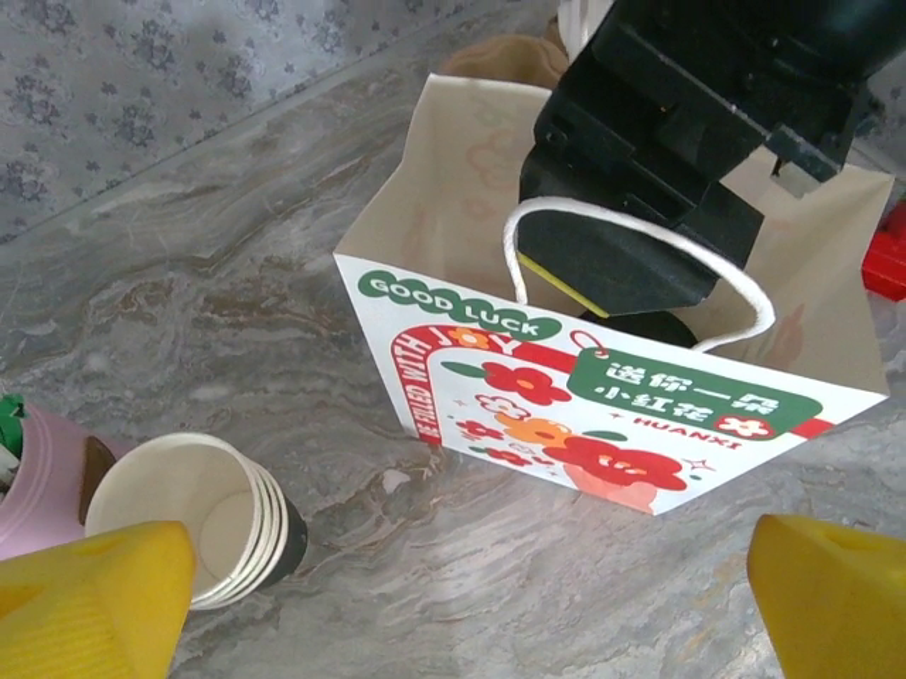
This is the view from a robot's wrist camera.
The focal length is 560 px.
**To set a cup down as far from the pink cup as possible, which side of the image should it go on, right or left?
A: right
B: left**
A

**For a person standing where the camera is and facing the same way, which hand, right or left, is farther from the pink cup?
A: left
B: right**
B

